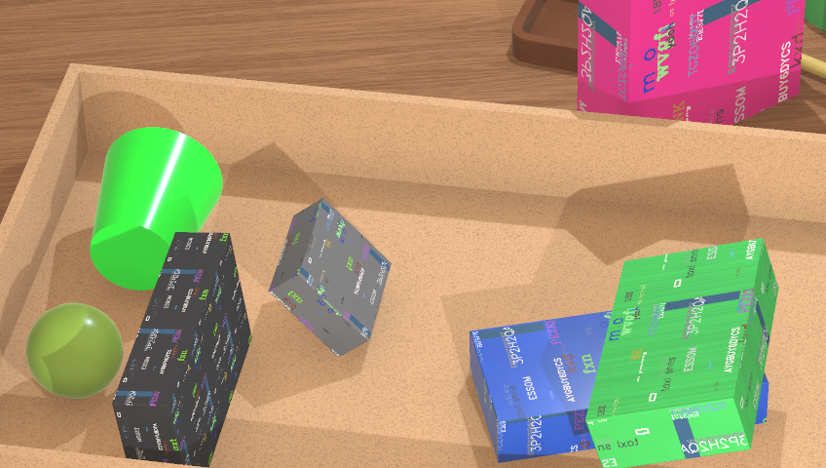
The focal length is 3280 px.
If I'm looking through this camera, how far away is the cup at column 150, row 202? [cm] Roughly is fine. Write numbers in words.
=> two hundred twenty-three centimetres
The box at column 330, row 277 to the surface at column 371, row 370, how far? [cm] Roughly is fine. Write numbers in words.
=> seven centimetres
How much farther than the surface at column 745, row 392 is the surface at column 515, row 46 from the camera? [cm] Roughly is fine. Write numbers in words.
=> forty-four centimetres
